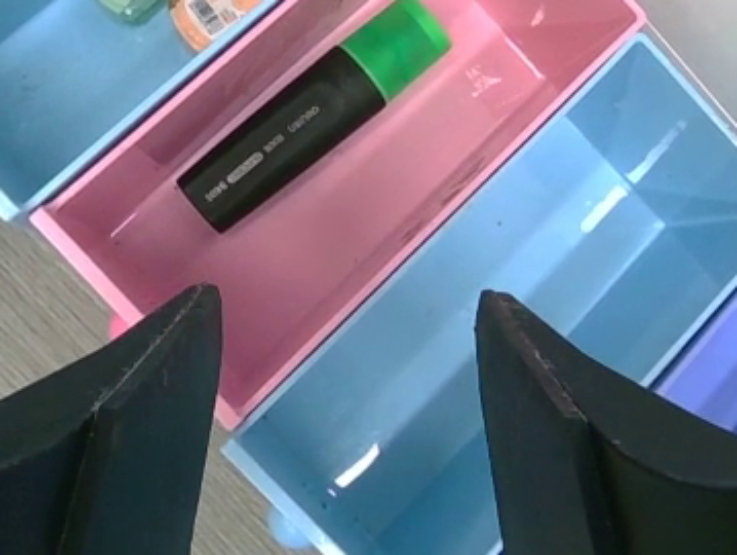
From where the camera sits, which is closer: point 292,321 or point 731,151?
point 731,151

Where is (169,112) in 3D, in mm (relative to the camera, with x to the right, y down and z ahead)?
(-53, -44, 209)

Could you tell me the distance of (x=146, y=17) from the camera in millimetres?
269

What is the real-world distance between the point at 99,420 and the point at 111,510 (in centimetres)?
1.0

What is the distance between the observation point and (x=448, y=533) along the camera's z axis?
9.70 inches

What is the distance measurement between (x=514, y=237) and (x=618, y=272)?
0.043 meters

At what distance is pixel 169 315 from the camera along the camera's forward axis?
0.419 feet

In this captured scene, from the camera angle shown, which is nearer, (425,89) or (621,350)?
(621,350)

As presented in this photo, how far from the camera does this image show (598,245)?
0.300 meters

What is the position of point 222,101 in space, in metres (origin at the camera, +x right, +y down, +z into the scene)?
(-0.045, -0.055, 0.246)

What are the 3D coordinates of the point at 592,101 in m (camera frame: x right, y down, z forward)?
(0.078, -0.061, 0.276)

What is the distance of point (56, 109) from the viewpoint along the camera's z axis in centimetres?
26.7

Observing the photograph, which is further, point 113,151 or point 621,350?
point 621,350

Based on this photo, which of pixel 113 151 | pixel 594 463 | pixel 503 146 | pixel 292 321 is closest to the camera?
pixel 594 463

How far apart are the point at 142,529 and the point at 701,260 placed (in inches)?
8.66

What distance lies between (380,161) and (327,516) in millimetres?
122

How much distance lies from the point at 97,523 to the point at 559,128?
0.251 metres

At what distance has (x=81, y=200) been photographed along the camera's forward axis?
0.696 feet

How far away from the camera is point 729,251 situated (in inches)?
9.97

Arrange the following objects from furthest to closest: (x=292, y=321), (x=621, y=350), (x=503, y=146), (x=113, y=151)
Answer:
(x=292, y=321) → (x=621, y=350) → (x=503, y=146) → (x=113, y=151)

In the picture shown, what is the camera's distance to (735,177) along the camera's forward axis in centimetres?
24.8

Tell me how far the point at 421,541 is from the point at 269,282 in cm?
9.7

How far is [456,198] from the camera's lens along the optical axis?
0.723 feet
